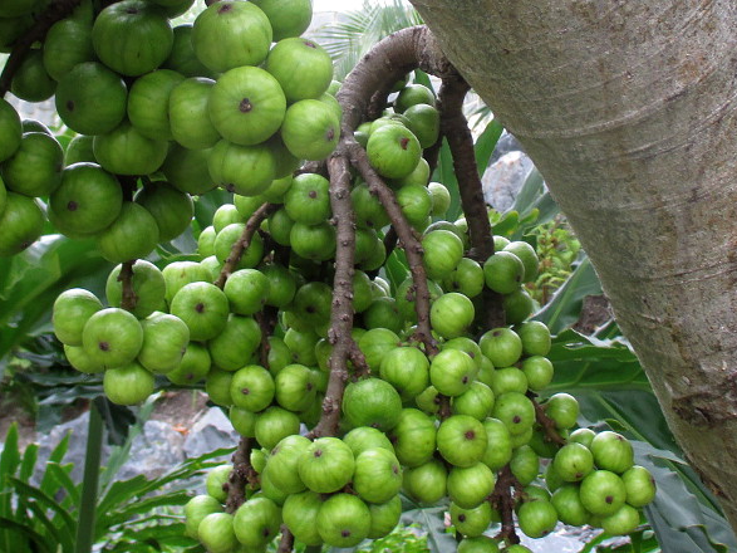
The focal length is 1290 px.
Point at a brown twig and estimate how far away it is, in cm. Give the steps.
Position in the image: (340, 292)
Edge pixels: (334, 431), (347, 136)
Apparent span = √((347 − 334)² + (431 − 136)²) = 295 px
True span ≈ 14.6 cm
Distance from the camera = focal length × true span / apparent span = 1290 × 14.6 / 295 = 63.8 cm
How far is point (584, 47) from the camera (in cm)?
54.1
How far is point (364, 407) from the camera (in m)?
0.626
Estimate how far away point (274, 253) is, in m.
0.740
